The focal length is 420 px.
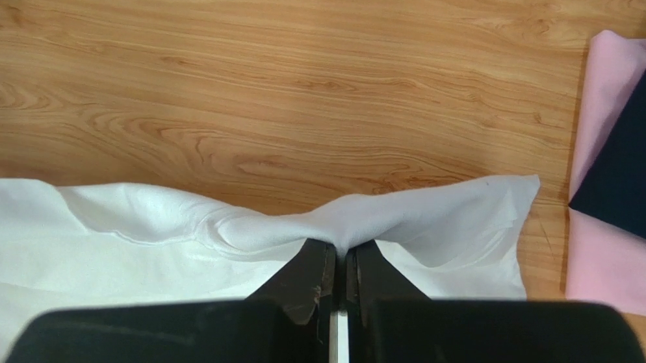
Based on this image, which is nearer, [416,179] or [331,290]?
[331,290]

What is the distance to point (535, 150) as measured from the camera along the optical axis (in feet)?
1.090

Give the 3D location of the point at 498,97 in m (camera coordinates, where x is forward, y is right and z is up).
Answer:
(0.339, 0.146, 0.070)

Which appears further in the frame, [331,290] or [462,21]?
[462,21]

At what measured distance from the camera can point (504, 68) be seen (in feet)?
1.110

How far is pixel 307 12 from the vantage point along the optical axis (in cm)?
37.4

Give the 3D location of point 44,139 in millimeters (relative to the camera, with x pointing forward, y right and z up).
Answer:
(427, -275, 41)

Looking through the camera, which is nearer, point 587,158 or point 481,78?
point 587,158

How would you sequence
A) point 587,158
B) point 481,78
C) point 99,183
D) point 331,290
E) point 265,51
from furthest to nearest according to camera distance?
point 99,183 → point 265,51 → point 481,78 → point 587,158 → point 331,290

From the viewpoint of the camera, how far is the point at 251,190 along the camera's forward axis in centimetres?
38.2

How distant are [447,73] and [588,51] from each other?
0.113 metres

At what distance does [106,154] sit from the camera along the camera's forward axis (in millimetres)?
412

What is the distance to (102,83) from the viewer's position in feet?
1.363

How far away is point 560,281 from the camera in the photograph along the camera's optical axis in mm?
326

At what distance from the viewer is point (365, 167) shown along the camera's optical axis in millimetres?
361

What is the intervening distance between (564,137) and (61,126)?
1.518 ft

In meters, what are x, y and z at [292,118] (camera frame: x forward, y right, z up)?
(0.375, -0.027, 0.056)

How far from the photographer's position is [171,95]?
400mm

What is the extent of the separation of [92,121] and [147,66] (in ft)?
0.254

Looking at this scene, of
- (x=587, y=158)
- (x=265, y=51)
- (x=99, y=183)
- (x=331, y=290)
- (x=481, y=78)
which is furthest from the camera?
(x=99, y=183)

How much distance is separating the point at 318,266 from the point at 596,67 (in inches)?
12.57

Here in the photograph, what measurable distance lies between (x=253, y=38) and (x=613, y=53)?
0.974 feet

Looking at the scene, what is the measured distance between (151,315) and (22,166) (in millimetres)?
489
